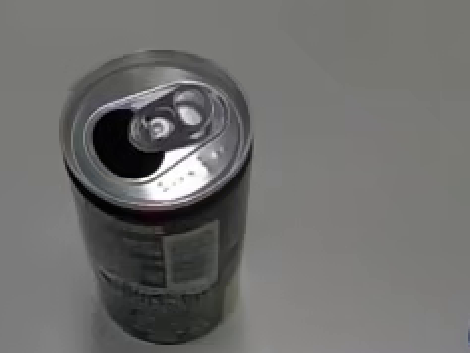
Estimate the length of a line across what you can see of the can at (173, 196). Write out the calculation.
Physical span ≈ 4.6 cm
Edges: (76, 196), (246, 196)
Span in the image = 246 − 76 = 170 px
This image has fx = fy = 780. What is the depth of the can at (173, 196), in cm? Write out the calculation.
Depth = focal length × physical span ÷ span in the image = 780 × 4.6 ÷ 170 = 21.1 cm
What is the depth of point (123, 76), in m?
0.22
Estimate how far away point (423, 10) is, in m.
0.37
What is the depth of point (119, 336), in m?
0.27
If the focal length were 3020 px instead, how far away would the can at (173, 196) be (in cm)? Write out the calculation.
Depth = focal length × physical span ÷ span in the image = 3020 × 4.6 ÷ 170 = 81.7 cm
